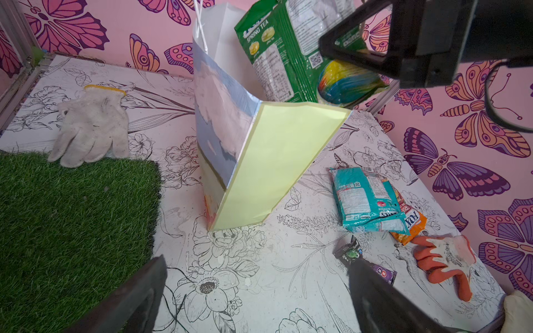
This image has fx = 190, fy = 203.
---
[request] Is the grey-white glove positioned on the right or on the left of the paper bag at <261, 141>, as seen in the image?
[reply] left
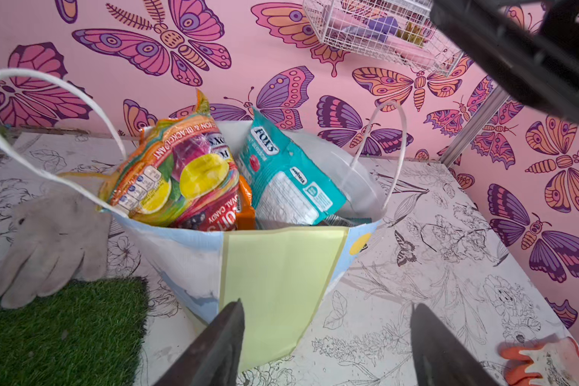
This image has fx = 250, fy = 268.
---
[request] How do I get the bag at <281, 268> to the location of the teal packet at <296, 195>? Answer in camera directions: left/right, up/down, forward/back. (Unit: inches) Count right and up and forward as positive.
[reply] [0.4, 2.3, 0.6]
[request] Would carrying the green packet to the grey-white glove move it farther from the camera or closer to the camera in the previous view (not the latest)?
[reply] farther
